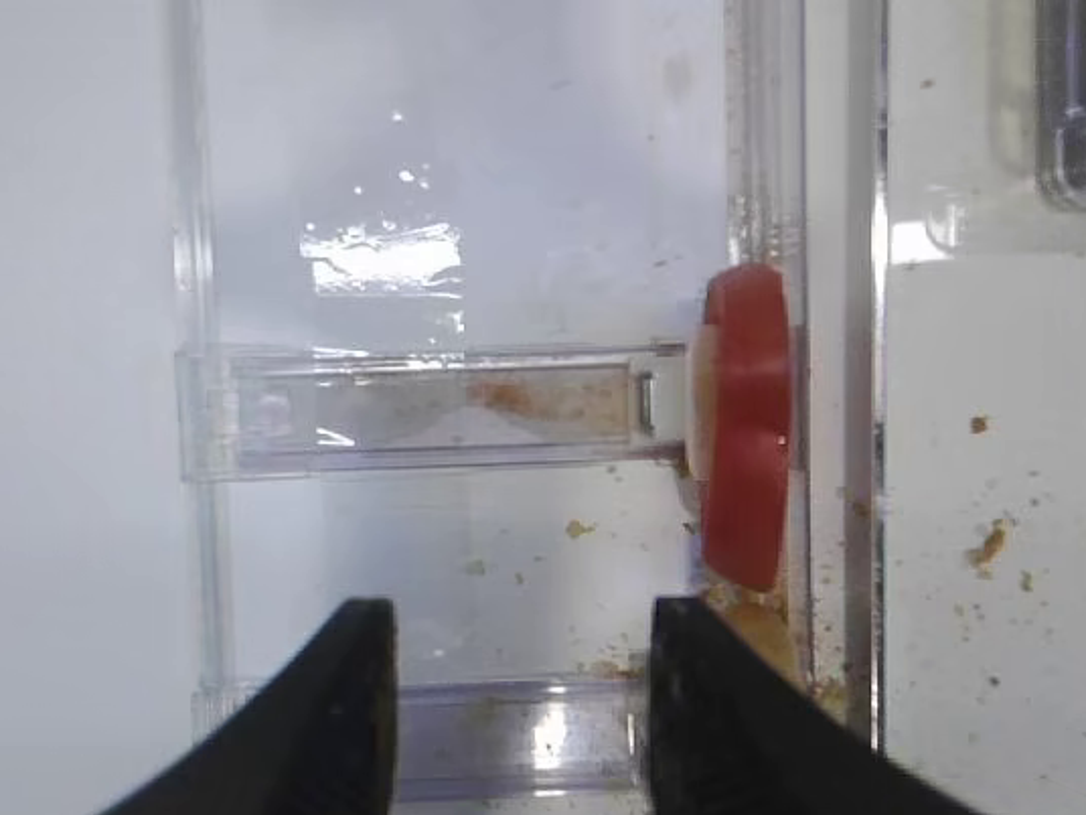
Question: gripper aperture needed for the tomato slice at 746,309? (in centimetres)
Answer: 1.8 centimetres wide.

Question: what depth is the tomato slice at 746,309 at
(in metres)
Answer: The depth is 0.233 metres.

